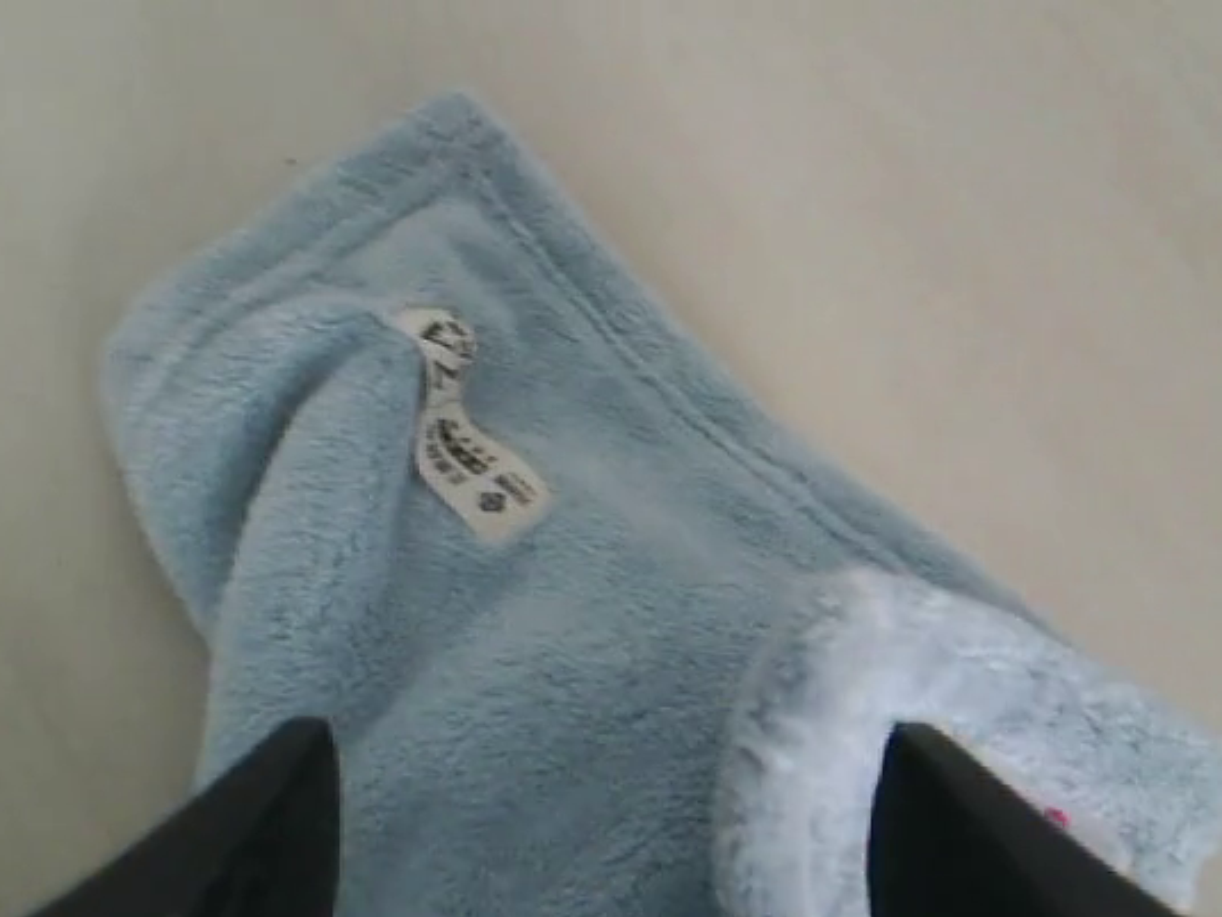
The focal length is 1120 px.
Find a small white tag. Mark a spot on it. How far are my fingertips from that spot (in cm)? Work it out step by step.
Where the fingertips would meet: at (615, 799), depth ≈ 12.0 cm
Small white tag: at (484, 480), depth ≈ 24.5 cm
Forward = object depth - fingertip depth = 24.5 - 12.0 = 12.5 cm
Right of the fingertips ≈ -2.9 cm
Down from the fingertips ≈ -3.6 cm
Total distance = sqrt(forward^2 + right^2 + down^2) = sqrt(12.5^2 + (-2.9)^2 + (-3.6)^2) = 13.3 cm
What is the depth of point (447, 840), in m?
0.206
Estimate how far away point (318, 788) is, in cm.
10.5
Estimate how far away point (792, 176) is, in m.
0.323
